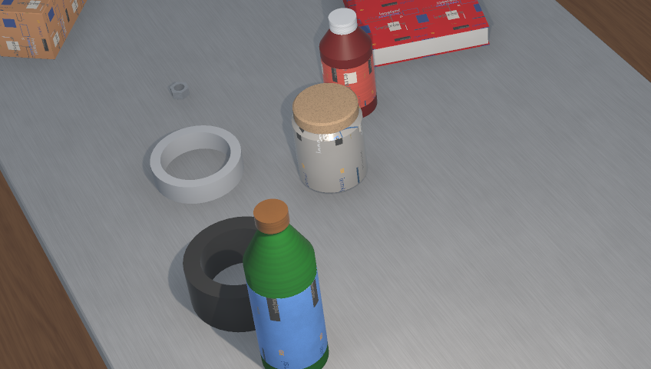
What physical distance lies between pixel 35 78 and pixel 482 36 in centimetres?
52.7

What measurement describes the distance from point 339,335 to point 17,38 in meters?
0.606

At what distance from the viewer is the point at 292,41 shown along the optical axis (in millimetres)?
1728

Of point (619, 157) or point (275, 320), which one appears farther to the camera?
point (619, 157)

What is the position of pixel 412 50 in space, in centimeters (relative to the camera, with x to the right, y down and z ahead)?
(10.0, -15.4, 167.4)

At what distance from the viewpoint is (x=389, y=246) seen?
57.70 inches

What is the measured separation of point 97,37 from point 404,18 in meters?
0.378

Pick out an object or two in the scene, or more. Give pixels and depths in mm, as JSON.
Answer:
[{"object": "jar", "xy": [329, 137], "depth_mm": 1473}]

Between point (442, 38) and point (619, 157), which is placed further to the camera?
point (442, 38)

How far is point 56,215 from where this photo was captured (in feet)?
5.074

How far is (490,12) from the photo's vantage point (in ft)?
5.680

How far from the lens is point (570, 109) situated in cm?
159.1

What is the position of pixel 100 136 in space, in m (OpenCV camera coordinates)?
(-0.253, -0.054, 1.635)

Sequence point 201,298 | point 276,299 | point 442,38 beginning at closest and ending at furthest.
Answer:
point 276,299 → point 201,298 → point 442,38

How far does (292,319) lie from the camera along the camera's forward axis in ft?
4.245

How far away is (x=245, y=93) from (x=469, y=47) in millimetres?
264

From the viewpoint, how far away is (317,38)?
1.727 metres

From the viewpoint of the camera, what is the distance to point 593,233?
4.762 ft
